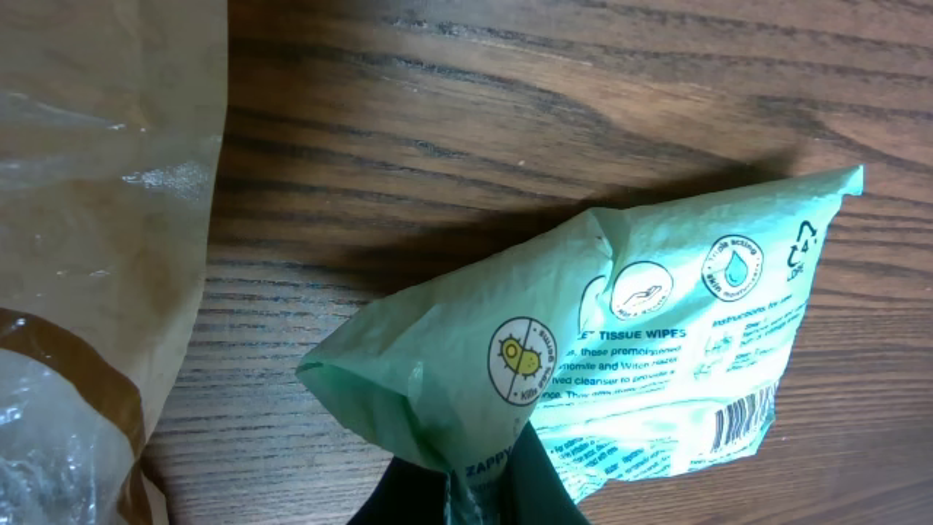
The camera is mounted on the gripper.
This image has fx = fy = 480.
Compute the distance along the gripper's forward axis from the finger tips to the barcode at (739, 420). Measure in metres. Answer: 0.013 meters
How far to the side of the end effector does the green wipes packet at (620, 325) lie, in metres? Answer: 0.029 meters right
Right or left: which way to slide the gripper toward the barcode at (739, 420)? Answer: right
